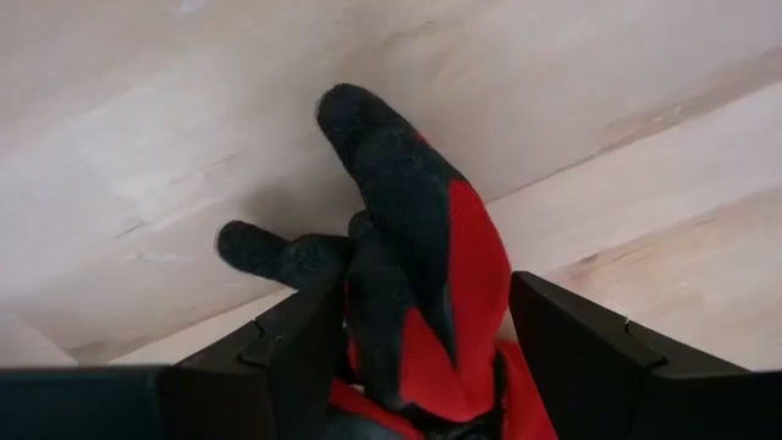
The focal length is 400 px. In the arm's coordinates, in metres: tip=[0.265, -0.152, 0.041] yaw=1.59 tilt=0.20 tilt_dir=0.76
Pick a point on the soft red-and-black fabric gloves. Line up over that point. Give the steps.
Soft red-and-black fabric gloves: at (416, 281)
Where the gripper would land: (430, 292)
Gap right in the picture ≈ -0.007 m
Gap up in the picture ≈ 0.012 m
Picture right, in the arm's axes = (cos(yaw), sin(yaw)) = (cos(1.59), sin(1.59)) = (-0.019, 1.000)
Picture up, in the arm's axes = (-sin(yaw), cos(yaw)) = (-1.000, -0.019)
Move = gap right × picture right + gap up × picture up = -0.007 × (-0.019, 1.000) + 0.012 × (-1.000, -0.019) = (-0.012, -0.007) m
Goal = tip + move = (0.265, -0.152) + (-0.012, -0.007) = (0.253, -0.159) m
Distance to move = √((-0.012)² + (-0.007)²) = 0.014 m
Lined up to begin with (within 0.02 m)? 0.014 < 0.02, so yes
